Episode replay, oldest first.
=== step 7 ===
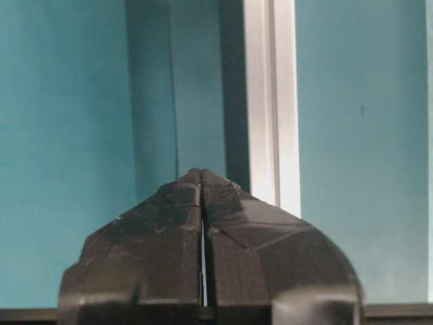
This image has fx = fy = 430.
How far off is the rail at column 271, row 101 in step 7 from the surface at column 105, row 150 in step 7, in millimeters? 132 mm
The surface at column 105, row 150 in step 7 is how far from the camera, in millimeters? 323 mm
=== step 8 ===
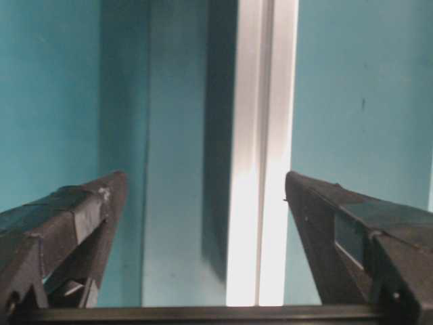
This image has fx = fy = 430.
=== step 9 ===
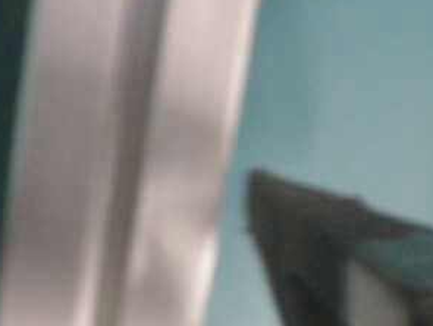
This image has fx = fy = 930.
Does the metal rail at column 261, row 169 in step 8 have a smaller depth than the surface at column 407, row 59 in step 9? no
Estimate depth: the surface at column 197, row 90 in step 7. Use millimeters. 309 mm
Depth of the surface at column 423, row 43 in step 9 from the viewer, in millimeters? 181 mm
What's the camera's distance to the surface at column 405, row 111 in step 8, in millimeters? 251 mm
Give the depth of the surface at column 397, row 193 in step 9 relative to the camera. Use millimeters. 185 mm
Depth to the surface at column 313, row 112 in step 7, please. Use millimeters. 297 mm
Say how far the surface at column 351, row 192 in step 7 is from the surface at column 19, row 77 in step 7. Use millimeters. 259 mm
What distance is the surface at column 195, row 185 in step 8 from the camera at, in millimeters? 270 mm
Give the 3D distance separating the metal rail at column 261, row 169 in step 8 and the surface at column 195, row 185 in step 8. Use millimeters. 57 mm
